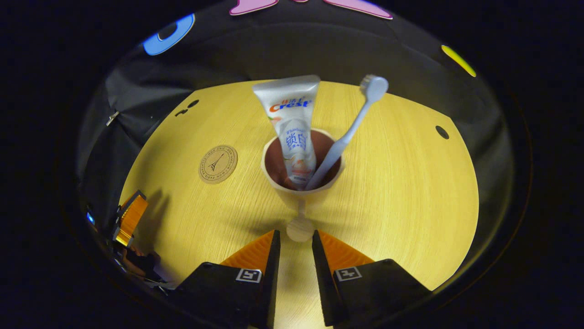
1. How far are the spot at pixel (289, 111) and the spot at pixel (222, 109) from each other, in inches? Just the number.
14.0
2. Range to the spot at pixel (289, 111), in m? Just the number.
0.099
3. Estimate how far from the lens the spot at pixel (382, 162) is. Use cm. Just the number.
21.5
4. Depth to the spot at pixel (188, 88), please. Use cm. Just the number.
46.5
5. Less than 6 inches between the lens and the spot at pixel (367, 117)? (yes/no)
no
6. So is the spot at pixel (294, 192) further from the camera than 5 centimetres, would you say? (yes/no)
yes
